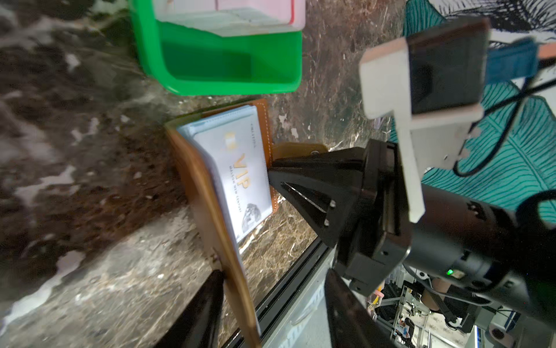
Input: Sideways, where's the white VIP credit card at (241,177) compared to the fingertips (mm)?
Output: Left by 22 millimetres
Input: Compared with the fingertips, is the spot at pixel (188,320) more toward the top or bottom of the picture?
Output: Bottom
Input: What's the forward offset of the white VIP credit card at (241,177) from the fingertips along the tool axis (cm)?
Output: Roughly 7.1 centimetres
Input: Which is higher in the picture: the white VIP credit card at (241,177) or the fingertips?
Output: The white VIP credit card at (241,177)
